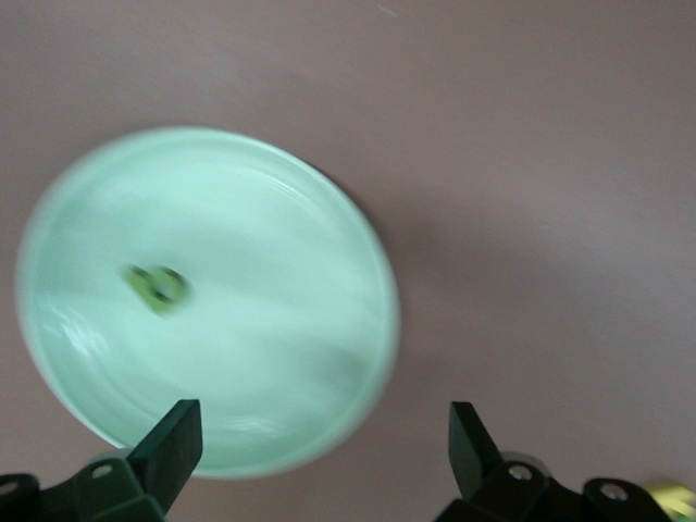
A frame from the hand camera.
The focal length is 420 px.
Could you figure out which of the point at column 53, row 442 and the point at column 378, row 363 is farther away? The point at column 53, row 442, it's more distant.
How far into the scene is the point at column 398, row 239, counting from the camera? Depth: 24.7 cm.
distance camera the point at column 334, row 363 25.6 cm, roughly.
